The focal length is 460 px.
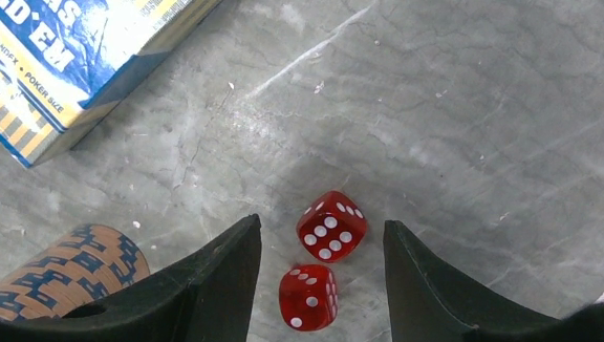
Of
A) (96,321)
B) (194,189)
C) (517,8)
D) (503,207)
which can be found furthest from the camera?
(194,189)

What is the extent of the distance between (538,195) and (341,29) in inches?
3.33

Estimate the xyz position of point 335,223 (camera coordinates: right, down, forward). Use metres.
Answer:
(0.011, 0.018, 0.152)

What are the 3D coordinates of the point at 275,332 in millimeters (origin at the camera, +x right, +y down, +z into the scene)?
(-11, 65, 185)

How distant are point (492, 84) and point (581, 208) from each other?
0.171 ft

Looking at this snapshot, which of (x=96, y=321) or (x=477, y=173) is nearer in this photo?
(x=96, y=321)

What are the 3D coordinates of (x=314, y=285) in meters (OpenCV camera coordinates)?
(0.004, 0.040, 0.158)

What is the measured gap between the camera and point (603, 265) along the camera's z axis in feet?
0.488

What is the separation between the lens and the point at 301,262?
17.2 centimetres

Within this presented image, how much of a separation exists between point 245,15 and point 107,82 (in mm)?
47

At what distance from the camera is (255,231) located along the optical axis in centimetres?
13.8

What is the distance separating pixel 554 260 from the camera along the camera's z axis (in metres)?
0.152

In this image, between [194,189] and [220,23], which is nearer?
[220,23]

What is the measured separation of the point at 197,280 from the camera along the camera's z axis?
93 millimetres

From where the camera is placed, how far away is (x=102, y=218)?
0.182 m

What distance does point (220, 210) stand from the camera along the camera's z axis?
171 mm

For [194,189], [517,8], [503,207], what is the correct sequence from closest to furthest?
[517,8]
[503,207]
[194,189]

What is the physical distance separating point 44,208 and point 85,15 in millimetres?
88

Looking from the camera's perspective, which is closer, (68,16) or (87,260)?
(68,16)

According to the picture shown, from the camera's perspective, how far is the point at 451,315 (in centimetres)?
6.8

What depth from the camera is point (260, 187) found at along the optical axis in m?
0.165

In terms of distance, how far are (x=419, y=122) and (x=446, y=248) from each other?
0.047m

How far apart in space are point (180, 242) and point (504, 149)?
12.3cm
